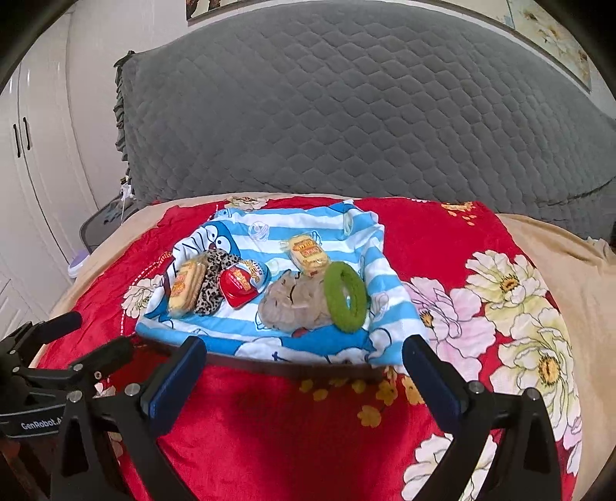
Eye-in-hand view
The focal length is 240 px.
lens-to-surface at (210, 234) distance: 38 centimeters.
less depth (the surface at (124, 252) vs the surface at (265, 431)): The surface at (265, 431).
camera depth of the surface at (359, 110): 45 centimeters.
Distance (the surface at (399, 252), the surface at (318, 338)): 19 centimeters.
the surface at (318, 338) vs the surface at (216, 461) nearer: The surface at (216, 461).
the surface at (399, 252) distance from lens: 35 centimeters.
